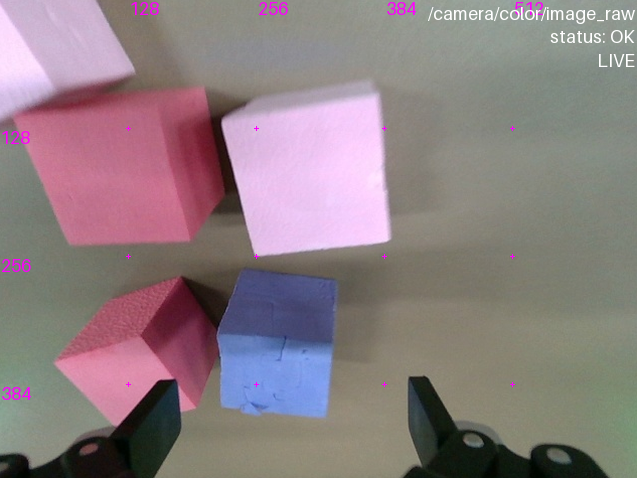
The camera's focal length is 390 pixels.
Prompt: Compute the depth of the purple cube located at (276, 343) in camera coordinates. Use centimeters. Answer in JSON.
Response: {"result_cm": 19.9}

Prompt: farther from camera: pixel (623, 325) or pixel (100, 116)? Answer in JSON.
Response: {"result": "pixel (623, 325)"}

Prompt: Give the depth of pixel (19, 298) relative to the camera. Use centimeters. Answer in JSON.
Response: {"result_cm": 27.5}

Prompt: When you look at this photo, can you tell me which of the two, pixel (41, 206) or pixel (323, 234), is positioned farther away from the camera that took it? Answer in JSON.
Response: {"result": "pixel (41, 206)"}

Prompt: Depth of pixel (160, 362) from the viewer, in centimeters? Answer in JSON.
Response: {"result_cm": 21.2}

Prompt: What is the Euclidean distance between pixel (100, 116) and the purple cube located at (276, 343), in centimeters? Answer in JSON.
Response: {"result_cm": 12.8}

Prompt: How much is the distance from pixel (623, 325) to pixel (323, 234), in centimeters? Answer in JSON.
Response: {"result_cm": 22.3}

